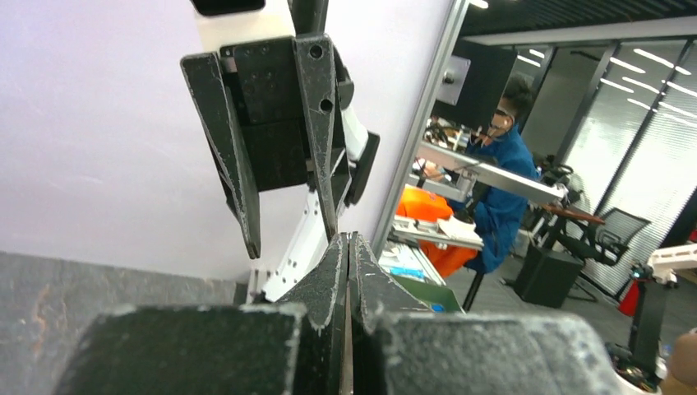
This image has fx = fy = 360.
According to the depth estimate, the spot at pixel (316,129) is 21.1 cm from the camera.
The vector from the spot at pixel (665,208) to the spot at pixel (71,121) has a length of 440.8 cm.
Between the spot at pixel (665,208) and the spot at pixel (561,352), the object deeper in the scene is the spot at pixel (665,208).
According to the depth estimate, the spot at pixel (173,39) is 67.6 cm from the camera.
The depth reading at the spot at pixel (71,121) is 69.3 cm.
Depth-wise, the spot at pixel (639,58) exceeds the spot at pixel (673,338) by 101.9 cm.
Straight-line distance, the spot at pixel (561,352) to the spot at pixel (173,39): 80.8 cm.
